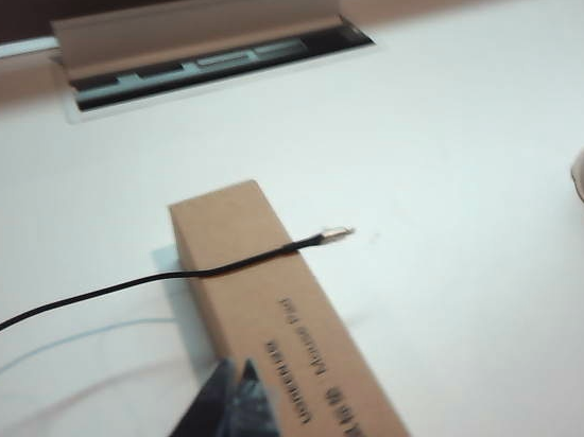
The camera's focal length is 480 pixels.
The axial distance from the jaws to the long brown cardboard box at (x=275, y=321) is 0.14 m.
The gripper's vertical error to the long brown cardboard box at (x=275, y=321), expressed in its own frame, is 0.13 m down.
